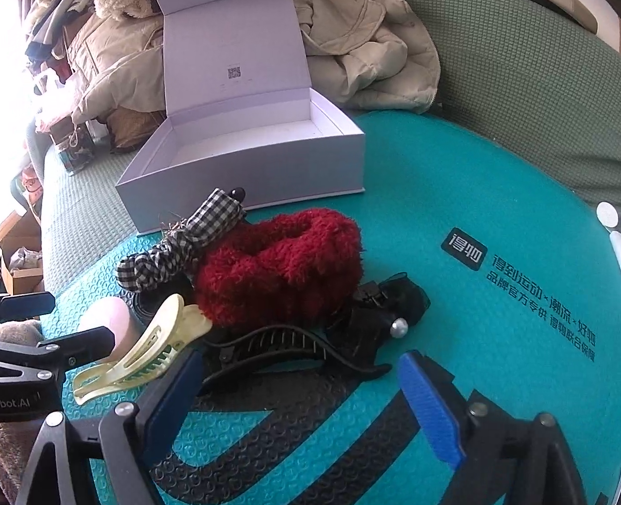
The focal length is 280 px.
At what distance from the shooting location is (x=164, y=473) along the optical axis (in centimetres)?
10.1

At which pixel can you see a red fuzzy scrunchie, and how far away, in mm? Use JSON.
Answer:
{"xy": [284, 265], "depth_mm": 153}

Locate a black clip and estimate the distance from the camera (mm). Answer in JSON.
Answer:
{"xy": [293, 349], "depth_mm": 144}

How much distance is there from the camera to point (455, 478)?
0.040 metres

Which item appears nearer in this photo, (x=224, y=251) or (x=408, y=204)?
(x=224, y=251)

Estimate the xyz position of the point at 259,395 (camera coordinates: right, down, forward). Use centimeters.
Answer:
(-2.9, 8.2, 14.0)

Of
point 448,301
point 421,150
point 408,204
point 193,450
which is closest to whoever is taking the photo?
point 193,450

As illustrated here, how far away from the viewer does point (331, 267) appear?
15.1cm

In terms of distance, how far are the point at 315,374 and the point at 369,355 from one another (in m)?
0.033

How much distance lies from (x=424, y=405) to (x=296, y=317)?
0.095 m

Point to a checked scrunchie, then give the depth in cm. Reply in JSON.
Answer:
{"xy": [177, 243], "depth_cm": 14.9}

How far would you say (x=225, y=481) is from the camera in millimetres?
104

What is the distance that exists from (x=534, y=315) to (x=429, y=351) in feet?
0.356

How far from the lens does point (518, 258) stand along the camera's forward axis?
0.205 meters

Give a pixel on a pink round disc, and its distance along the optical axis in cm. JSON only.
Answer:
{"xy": [110, 318], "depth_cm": 14.8}

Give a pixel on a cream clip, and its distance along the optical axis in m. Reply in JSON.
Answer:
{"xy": [141, 349], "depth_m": 0.133}

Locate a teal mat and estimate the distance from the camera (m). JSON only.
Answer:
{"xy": [436, 215], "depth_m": 0.241}

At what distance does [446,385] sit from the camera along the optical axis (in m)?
0.078

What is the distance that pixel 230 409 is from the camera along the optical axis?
0.440ft

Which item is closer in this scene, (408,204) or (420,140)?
(408,204)

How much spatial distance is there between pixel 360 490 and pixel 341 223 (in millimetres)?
152

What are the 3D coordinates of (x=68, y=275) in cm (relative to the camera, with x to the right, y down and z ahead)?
(-26.3, 1.8, 21.1)

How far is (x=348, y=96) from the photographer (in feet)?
1.332
